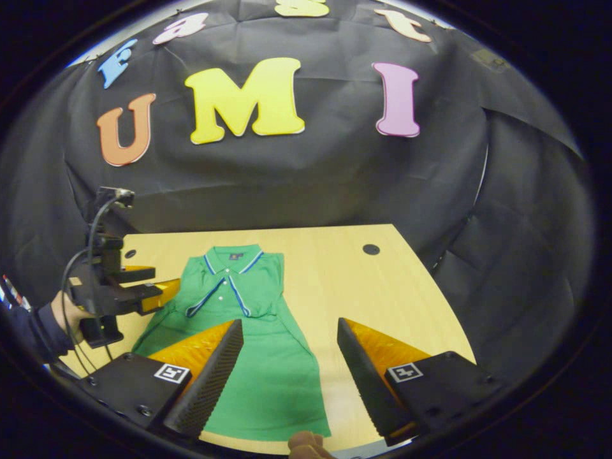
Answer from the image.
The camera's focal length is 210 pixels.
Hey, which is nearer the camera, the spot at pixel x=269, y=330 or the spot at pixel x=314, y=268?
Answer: the spot at pixel x=269, y=330
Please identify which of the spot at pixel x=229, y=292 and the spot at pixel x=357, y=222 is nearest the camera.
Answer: the spot at pixel x=229, y=292
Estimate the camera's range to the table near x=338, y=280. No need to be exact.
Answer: 498 millimeters
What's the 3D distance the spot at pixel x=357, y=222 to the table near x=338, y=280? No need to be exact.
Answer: 317 millimeters
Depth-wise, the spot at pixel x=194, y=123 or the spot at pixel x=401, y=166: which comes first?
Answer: the spot at pixel x=194, y=123
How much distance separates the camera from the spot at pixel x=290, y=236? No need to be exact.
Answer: 686 millimeters
